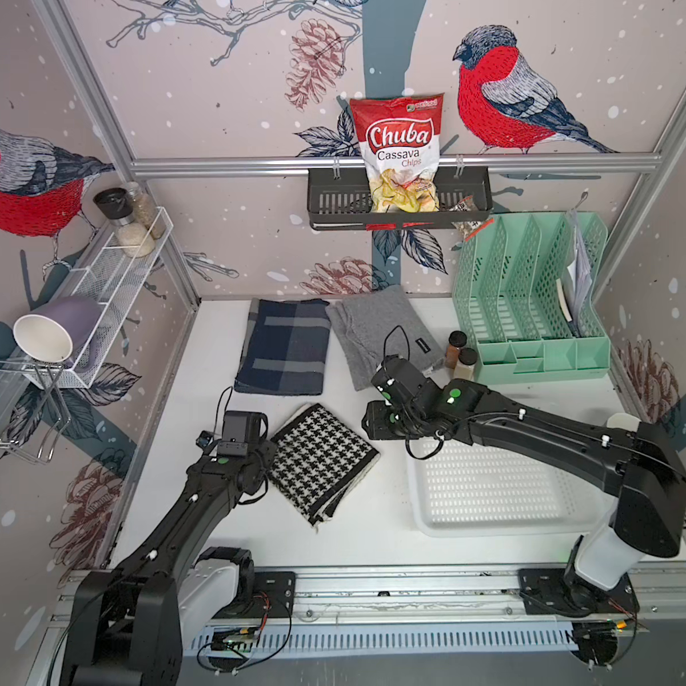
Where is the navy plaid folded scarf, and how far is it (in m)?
(285, 346), 1.099 m
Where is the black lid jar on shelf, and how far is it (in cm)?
(114, 203), 79.4 cm
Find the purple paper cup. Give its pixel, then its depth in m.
(56, 333), 0.619 m
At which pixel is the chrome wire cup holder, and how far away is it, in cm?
(2, 407), 60.2 cm
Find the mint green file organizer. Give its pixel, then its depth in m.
(527, 299), 1.183 m
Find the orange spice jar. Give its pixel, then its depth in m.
(457, 339), 1.027 m
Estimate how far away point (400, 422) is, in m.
0.673
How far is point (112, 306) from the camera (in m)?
0.719
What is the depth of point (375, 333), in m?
1.097
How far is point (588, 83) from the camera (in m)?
0.851
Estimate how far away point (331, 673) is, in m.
0.680
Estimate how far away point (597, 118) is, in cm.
90.2
